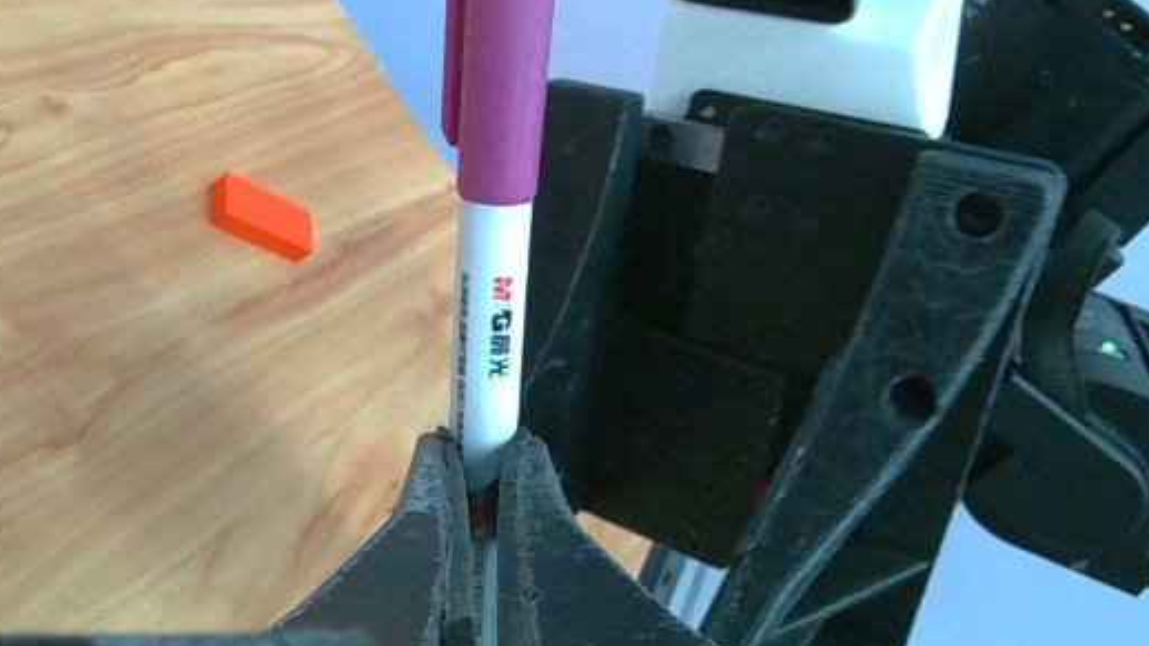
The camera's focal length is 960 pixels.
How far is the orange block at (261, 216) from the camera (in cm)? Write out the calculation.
Real size ≈ 5.8 cm
Edges: (210, 191), (319, 245)
Apparent size = √((319 − 210)² + (245 − 191)²) = 122 px
Depth = focal length × real size / apparent size = 960 × 5.8 / 122 = 45.6 cm
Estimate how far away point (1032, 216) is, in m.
0.154
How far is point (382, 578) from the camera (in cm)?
9.1
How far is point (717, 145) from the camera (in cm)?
19.0
